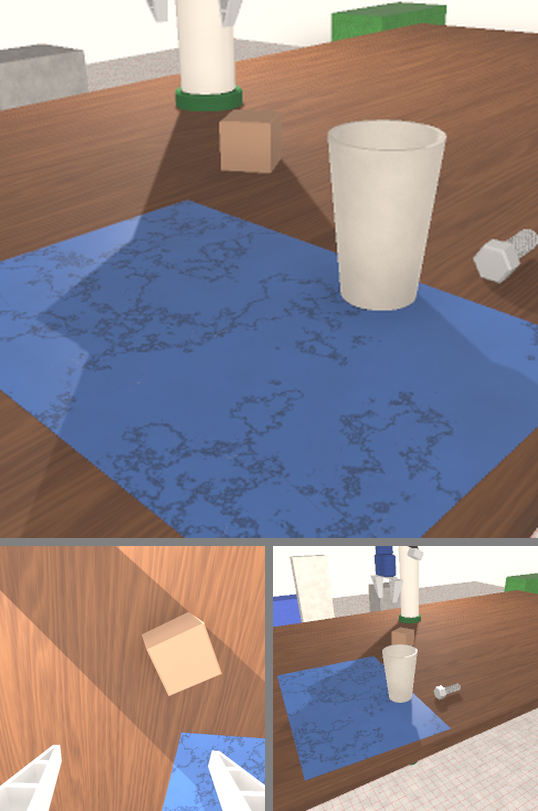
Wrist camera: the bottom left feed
**Question:** How far away along the pointing direction is the block at 181,653 from the gripper fingertips (millimetres)? A rough figure will do. Tell me briefly.
**Answer:** 88 mm or so.

**Question:** My fingers vs the block at 181,653: how far apart, left to right (millimetres)? A rough figure will do. Tell me briefly.
**Answer:** Estimate: 42 mm right.

**Question:** Based on the hand-eye camera, up or down to aim at the block at 181,653? Tell me briefly.
**Answer:** Needs to go up.

